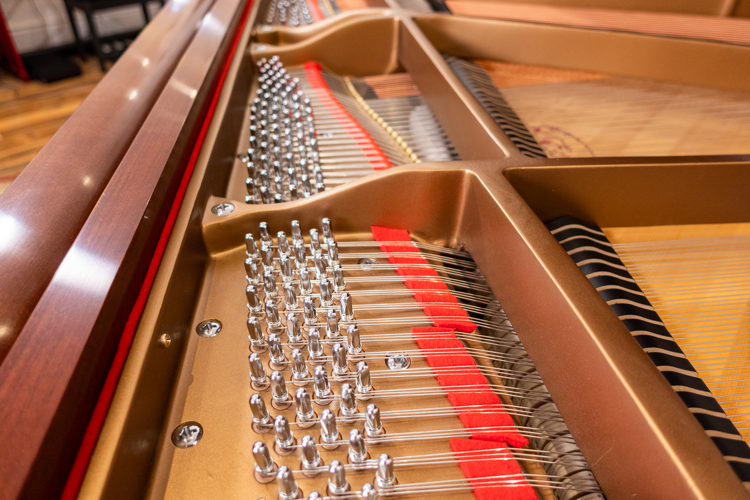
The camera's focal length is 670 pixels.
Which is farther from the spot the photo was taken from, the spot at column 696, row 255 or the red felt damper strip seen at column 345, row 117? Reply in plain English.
It would be the red felt damper strip seen at column 345, row 117.
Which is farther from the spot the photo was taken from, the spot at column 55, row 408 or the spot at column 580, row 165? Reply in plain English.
It would be the spot at column 580, row 165.
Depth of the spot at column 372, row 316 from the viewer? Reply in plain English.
The spot at column 372, row 316 sits about 19.4 in away.
